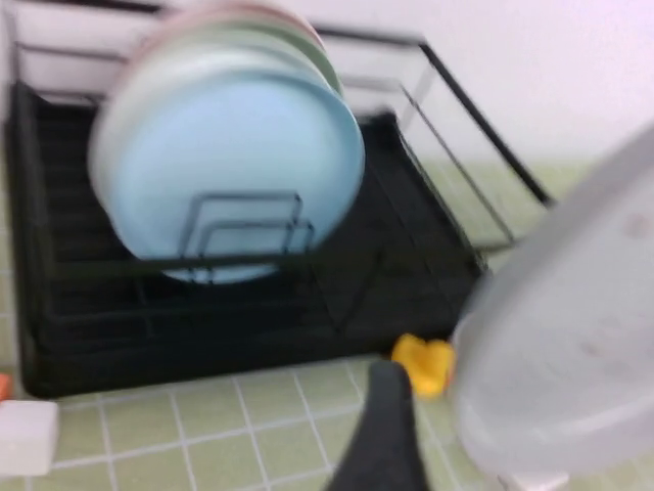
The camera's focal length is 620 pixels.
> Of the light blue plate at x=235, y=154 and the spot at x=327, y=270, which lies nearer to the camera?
The nearer one is the light blue plate at x=235, y=154.
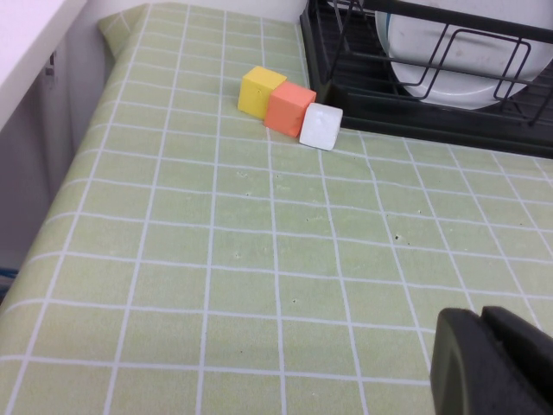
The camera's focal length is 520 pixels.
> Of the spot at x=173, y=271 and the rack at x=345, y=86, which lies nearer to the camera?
The nearer one is the spot at x=173, y=271.
